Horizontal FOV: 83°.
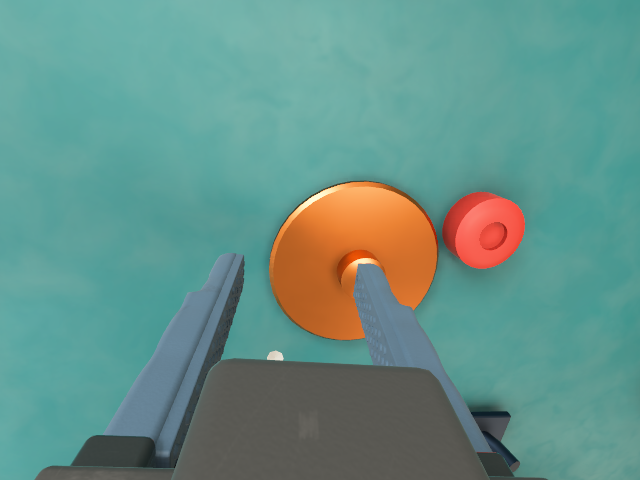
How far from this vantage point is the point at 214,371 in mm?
46

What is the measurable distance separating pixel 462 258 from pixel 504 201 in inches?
2.13

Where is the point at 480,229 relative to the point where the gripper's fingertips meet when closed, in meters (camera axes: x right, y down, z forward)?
(0.134, -0.024, 0.115)

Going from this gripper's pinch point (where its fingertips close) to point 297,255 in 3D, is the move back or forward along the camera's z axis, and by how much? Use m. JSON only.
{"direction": "forward", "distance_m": 0.117}

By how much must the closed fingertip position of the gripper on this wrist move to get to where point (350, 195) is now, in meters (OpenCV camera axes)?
(0.032, -0.050, 0.106)

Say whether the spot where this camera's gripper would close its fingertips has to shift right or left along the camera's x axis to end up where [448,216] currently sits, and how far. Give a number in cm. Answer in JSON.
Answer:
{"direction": "right", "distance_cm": 11.5}

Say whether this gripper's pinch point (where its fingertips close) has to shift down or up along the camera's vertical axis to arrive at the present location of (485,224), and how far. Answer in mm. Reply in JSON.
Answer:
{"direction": "up", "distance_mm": 28}

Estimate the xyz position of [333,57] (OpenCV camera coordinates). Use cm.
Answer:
(0.9, -12.4, 24.6)

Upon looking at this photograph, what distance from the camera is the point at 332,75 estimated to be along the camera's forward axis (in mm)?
249

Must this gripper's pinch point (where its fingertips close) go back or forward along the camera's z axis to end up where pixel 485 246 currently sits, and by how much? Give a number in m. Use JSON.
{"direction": "forward", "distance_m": 0.126}

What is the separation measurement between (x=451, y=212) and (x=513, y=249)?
58 millimetres

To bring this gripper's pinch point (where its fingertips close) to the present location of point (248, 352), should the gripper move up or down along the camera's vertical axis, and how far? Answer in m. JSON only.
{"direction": "down", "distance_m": 0.083}

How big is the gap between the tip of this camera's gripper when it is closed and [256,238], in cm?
12.3

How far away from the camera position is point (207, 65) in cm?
23.5

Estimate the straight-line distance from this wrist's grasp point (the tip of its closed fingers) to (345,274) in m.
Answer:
0.113

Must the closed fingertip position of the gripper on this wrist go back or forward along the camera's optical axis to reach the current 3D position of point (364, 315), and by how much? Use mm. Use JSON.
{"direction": "back", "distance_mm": 26}

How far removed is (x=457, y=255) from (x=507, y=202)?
55 mm

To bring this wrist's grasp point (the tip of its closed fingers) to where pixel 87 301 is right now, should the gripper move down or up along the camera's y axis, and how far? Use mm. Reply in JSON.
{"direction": "down", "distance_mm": 31}

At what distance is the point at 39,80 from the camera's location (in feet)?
0.731

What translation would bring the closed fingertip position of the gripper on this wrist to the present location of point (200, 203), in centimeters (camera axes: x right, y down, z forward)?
(-7.8, -4.3, 9.8)
